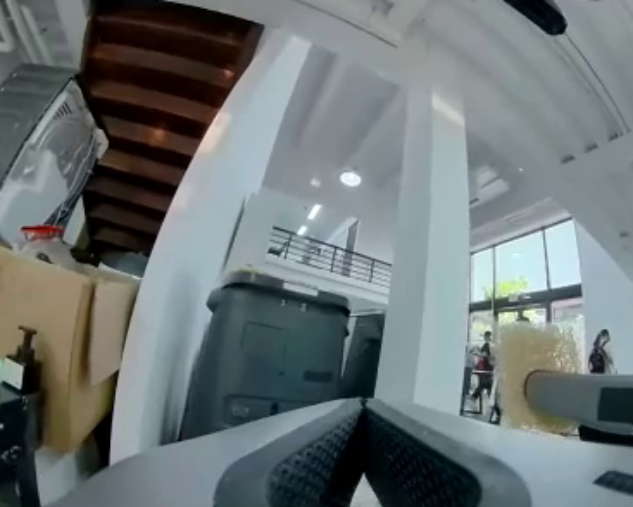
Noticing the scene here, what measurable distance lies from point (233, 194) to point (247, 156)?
0.859 ft

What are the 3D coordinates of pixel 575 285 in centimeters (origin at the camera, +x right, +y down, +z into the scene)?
(536.0, 58.0, 383.2)

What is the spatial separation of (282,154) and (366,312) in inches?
146.28

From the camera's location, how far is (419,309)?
82.8 centimetres

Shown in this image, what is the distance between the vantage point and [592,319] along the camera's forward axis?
3.233 metres

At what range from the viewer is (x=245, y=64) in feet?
5.425

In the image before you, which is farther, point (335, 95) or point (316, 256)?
point (316, 256)

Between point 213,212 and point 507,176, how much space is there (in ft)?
15.649

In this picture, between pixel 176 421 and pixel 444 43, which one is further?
pixel 444 43

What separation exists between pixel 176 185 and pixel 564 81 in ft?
10.351

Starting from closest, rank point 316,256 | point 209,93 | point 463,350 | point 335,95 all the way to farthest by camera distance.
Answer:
point 463,350 → point 209,93 → point 335,95 → point 316,256

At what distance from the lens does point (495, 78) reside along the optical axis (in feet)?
4.647

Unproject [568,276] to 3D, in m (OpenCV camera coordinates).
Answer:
(5.327, 0.408, 4.009)

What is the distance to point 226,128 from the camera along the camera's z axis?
1.064 m

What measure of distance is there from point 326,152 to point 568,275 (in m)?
5.591

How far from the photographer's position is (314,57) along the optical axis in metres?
2.856

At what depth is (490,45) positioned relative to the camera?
123.8 centimetres

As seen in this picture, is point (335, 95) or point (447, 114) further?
point (335, 95)

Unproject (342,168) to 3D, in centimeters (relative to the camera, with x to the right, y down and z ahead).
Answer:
(43.1, -151.2, 448.7)

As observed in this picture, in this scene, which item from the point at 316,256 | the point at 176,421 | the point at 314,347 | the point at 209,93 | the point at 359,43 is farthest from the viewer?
the point at 316,256

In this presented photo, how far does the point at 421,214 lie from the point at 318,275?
4680 millimetres

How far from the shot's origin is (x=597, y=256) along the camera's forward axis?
3.430m

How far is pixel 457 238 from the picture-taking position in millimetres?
953
